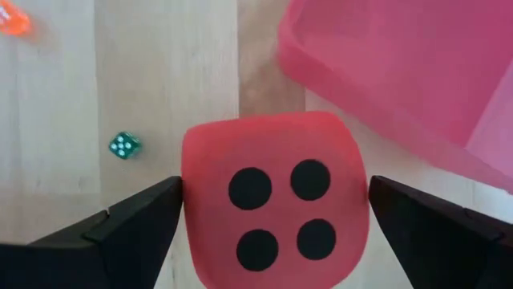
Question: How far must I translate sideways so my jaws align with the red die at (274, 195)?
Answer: Left by 0.3 cm

